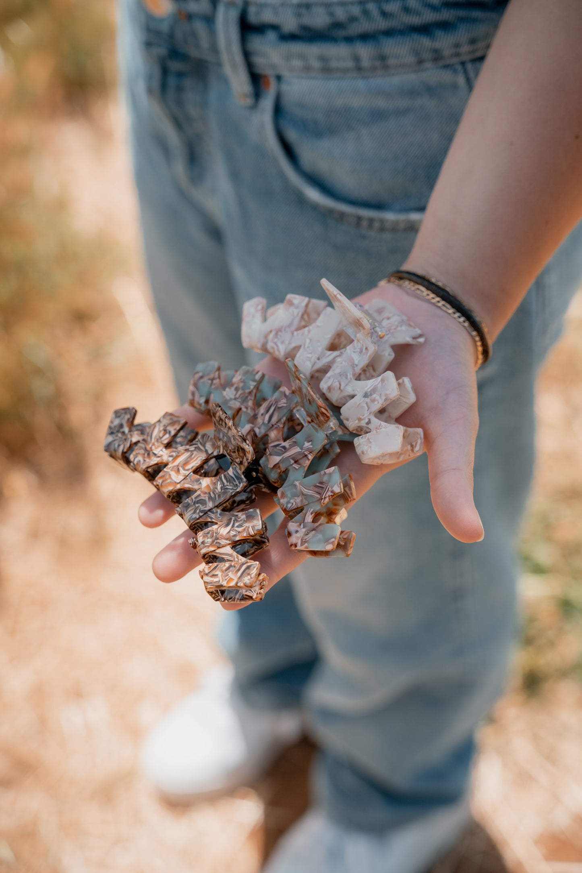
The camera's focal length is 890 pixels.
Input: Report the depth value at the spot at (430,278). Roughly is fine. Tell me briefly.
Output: The spot at (430,278) sits about 468 millimeters away.
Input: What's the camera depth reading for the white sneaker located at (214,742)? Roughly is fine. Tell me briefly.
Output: Roughly 861 millimeters from the viewpoint.
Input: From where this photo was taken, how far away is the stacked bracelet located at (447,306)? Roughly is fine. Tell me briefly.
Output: It's about 463 millimeters away.
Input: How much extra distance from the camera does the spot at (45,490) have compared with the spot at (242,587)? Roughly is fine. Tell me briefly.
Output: Close to 709 millimeters.
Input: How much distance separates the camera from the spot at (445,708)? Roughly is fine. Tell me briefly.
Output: Approximately 673 millimeters.
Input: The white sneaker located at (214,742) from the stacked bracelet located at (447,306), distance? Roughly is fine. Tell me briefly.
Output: Straight line: 561 millimeters.
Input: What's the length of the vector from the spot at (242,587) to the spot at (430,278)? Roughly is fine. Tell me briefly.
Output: Just about 188 millimeters.
